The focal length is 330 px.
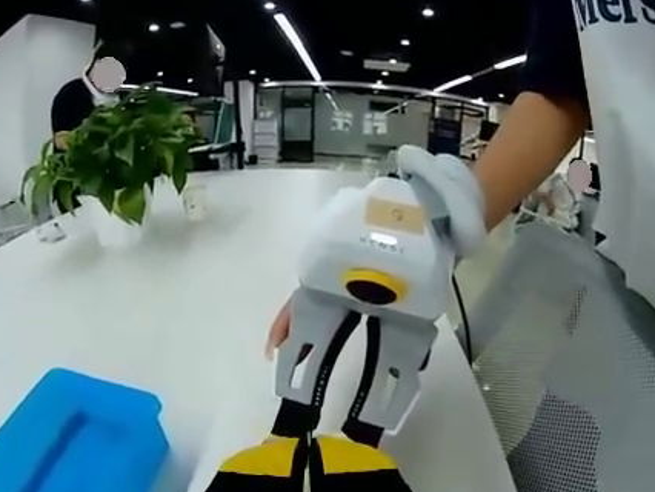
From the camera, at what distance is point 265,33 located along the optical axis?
3.862 meters

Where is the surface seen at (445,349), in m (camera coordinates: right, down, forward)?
(0.133, 0.111, 0.331)

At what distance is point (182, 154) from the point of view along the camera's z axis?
57.4 cm

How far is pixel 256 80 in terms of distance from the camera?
5155 mm

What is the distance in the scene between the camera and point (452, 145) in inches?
218.51

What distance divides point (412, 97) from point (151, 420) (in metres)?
6.186

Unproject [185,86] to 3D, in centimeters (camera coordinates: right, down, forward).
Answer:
(-218.1, -263.9, 440.2)

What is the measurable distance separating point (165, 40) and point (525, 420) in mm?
4801

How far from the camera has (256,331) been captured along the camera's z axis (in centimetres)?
35.0

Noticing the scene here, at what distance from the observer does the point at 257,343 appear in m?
0.329

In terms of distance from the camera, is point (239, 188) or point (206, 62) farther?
point (206, 62)

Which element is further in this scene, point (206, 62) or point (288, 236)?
point (206, 62)

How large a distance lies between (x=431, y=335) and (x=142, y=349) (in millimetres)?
299

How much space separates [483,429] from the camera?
0.728ft

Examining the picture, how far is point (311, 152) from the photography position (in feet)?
18.448

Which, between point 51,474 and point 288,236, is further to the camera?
point 288,236

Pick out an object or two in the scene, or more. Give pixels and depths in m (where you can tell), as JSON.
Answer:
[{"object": "grey mesh chair", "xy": [591, 431]}, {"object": "potted plant", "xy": [123, 154], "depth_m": 0.455}]

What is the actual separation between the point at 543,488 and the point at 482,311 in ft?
0.710
